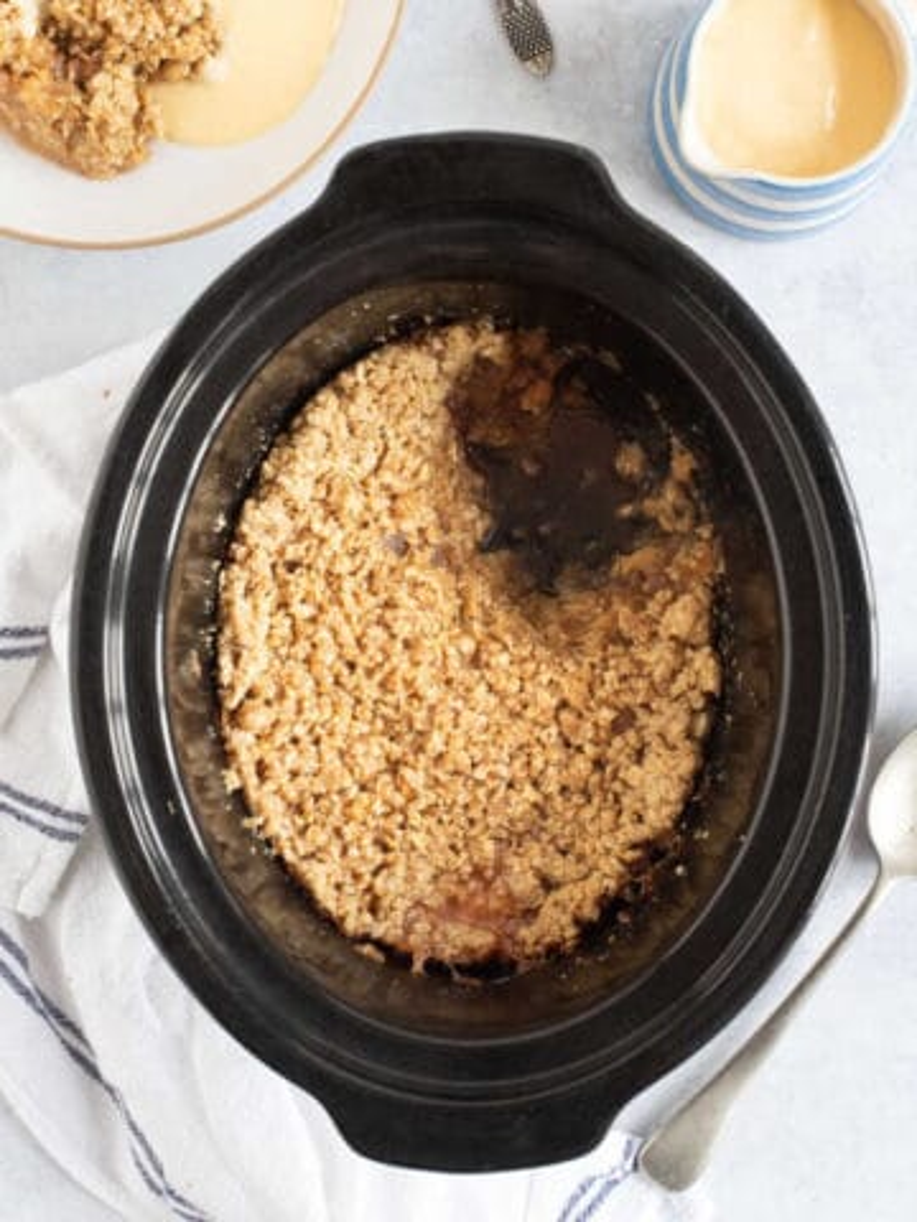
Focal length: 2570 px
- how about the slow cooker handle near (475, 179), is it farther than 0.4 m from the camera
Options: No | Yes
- Yes
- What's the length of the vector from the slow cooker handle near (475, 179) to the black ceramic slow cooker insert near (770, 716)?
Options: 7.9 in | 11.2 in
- 7.9 in
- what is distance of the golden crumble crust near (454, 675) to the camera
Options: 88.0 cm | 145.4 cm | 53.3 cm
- 88.0 cm
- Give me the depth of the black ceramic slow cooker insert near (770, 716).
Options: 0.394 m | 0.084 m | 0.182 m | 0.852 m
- 0.852 m
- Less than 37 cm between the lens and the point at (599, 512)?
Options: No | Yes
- No
